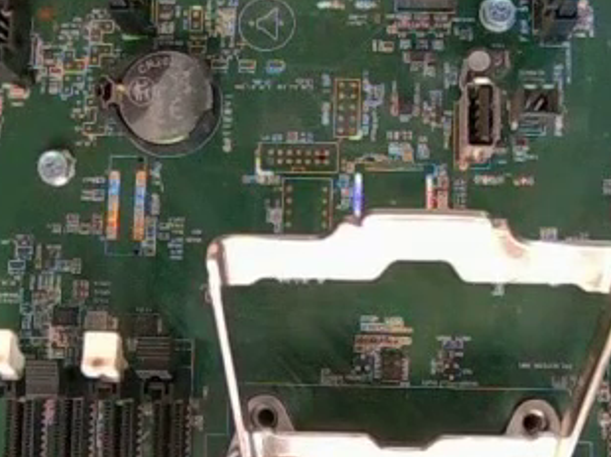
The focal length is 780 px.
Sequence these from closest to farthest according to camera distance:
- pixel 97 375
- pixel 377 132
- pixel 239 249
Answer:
1. pixel 239 249
2. pixel 97 375
3. pixel 377 132

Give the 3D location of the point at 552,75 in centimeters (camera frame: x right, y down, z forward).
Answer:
(5.3, -3.3, 16.8)

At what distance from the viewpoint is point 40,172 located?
17.2 cm

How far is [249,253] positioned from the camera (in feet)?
0.375

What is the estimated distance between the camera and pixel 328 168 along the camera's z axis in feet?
0.552

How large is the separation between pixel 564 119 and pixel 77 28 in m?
0.108

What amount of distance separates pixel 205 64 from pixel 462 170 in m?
0.058

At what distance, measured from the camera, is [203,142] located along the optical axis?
0.562ft

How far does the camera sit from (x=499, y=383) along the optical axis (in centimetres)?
15.8

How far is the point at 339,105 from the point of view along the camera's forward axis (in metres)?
0.171

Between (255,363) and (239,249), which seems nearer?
(239,249)

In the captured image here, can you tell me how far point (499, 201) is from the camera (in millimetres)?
164

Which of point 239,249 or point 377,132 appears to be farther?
point 377,132

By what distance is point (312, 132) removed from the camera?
0.170 meters

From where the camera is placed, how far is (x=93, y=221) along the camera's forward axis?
17.0 centimetres

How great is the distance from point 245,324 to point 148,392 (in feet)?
0.079

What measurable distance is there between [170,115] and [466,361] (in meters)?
0.080

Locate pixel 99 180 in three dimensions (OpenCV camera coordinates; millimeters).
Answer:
(-44, -10, 172)

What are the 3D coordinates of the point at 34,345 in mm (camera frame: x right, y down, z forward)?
(-57, 25, 166)

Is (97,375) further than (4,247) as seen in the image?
No

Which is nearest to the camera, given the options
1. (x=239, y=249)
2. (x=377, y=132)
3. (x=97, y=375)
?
(x=239, y=249)

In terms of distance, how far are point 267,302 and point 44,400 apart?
1.96 inches

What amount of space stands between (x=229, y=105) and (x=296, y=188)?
0.023 m
